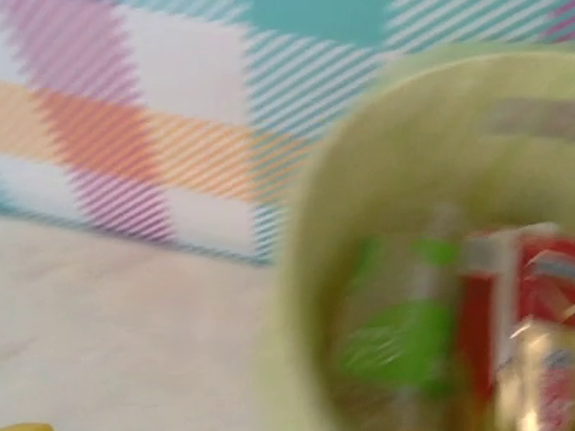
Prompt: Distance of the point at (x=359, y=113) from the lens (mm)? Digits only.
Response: 240

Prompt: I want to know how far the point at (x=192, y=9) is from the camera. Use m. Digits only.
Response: 0.356

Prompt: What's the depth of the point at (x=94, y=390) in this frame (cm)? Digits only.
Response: 47.0

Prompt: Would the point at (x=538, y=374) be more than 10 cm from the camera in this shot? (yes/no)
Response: yes

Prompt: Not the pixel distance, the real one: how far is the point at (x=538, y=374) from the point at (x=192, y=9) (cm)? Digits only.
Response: 28.6

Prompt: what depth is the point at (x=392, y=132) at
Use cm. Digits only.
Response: 26.8

